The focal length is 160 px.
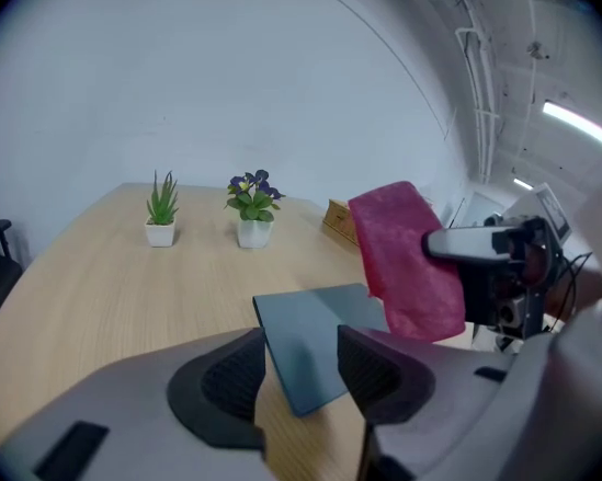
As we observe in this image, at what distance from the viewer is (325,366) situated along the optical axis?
153 millimetres

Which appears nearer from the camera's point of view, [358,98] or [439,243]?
[439,243]

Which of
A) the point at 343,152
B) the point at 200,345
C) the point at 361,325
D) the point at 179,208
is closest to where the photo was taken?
the point at 200,345

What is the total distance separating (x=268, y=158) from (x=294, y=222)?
504 mm

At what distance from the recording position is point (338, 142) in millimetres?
1027

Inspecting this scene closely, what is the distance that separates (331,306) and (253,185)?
25.2 cm

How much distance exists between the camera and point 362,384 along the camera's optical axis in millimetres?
61

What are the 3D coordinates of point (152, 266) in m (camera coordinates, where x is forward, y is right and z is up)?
(0.206, -0.234, -0.041)

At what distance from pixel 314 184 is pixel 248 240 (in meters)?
0.87

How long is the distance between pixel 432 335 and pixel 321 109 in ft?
3.80

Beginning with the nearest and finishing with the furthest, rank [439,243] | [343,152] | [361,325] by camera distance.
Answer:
[439,243] → [361,325] → [343,152]

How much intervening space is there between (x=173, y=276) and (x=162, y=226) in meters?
0.10

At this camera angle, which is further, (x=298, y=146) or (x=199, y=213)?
(x=298, y=146)

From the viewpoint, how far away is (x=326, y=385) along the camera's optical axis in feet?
0.44

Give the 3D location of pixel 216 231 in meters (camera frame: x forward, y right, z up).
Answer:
(0.366, -0.201, 0.022)

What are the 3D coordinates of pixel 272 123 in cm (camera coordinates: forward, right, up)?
(76.8, -14.9, 62.8)

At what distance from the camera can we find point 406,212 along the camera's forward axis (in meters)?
0.14

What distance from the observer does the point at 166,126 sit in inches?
20.56

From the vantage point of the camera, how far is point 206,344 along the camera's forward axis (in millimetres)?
68

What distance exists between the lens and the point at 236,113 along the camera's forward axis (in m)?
0.66

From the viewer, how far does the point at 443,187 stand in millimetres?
2431

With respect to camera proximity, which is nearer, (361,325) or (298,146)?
(361,325)

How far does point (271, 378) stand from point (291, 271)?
198 millimetres
